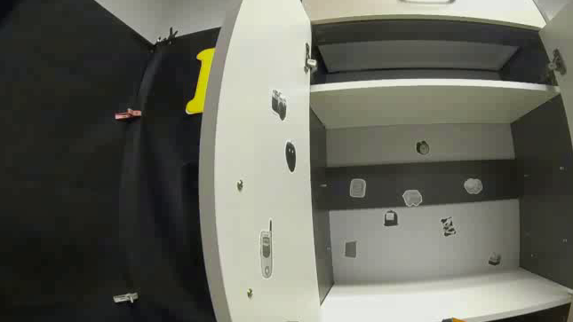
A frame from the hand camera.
What's the camera's distance to point (572, 270)?
=> Roughly 27.5 centimeters
Tell me the distance from the viewpoint to point (393, 124).
=> Roughly 65.4 centimeters
What is the depth value of point (179, 271)?
=> Roughly 84.3 centimeters
